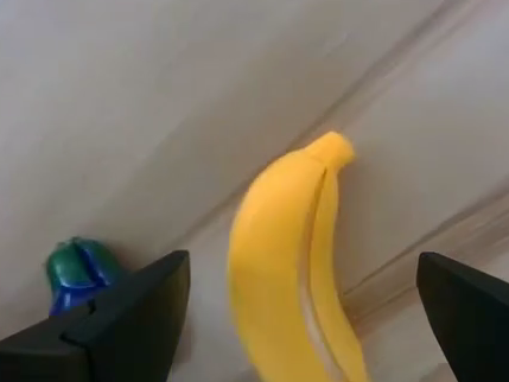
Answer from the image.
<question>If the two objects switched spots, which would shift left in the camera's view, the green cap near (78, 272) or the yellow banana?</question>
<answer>the yellow banana</answer>
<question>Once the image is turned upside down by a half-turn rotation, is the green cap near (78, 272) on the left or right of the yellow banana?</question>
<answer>right</answer>
